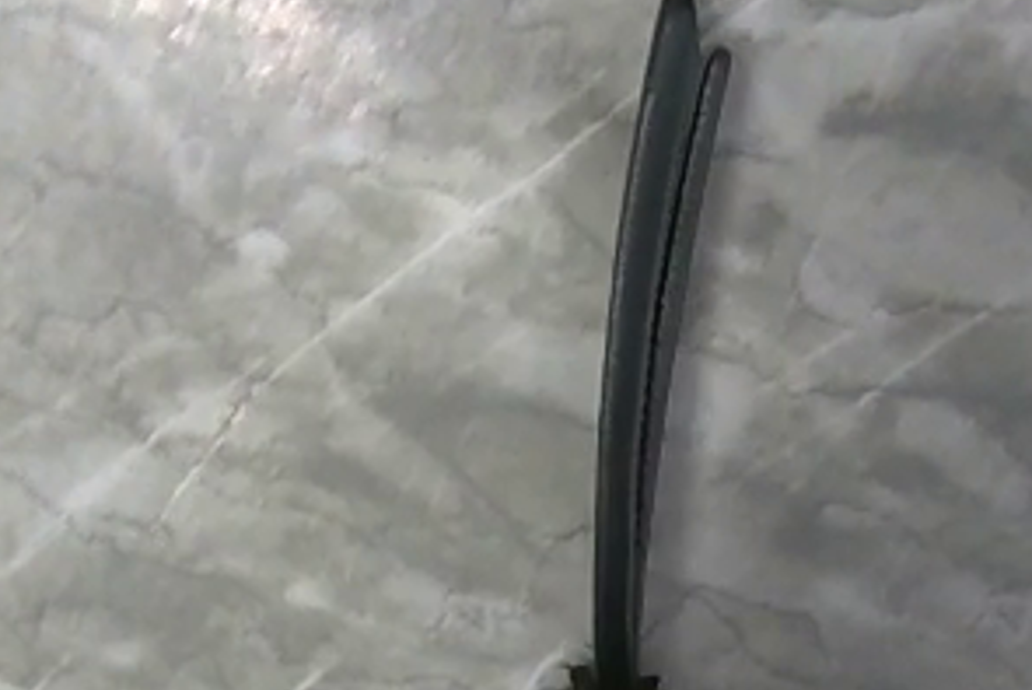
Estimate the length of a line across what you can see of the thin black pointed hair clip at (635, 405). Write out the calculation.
Real span: about 6.7 cm
Opposite edges: (596, 671), (696, 3)
Span in the image = sqrt((696 - 596)^2 + (671 - 3)^2) = 675 px
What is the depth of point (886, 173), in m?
0.121
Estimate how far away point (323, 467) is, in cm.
13.7
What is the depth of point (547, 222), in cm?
12.4
